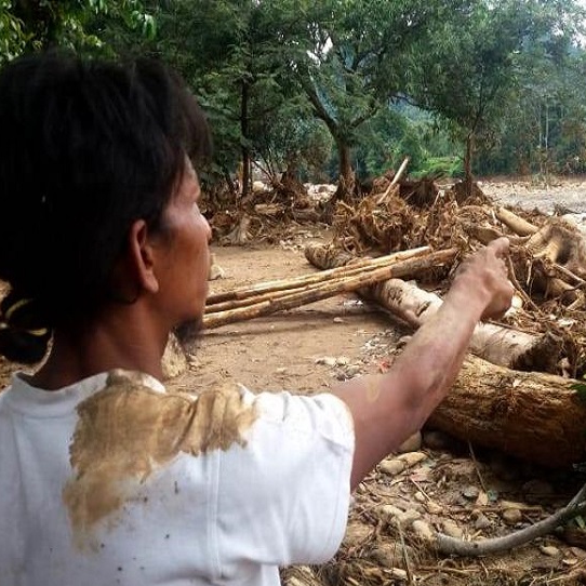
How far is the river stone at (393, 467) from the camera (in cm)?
332.0
